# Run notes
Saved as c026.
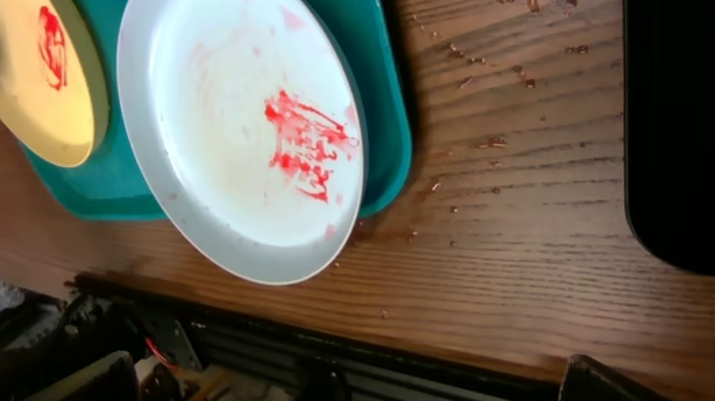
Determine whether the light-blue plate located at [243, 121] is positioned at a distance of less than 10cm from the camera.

no

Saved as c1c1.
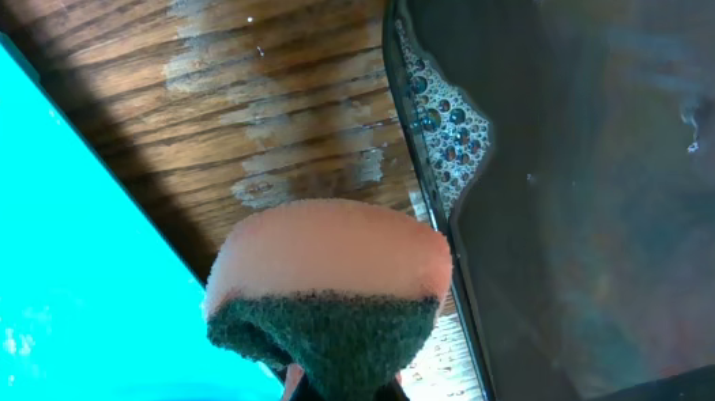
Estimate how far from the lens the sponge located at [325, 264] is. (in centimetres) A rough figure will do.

approx. 8cm

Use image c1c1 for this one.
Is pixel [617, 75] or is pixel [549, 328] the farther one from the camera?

pixel [549, 328]

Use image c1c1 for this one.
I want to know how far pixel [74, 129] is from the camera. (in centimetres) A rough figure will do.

approx. 12cm

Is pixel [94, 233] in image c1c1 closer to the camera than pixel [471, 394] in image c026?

yes

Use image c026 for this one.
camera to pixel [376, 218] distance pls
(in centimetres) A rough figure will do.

approx. 26cm

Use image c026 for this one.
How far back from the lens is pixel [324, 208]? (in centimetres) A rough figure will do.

approx. 26cm

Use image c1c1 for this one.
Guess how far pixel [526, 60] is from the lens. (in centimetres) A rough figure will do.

approx. 13cm

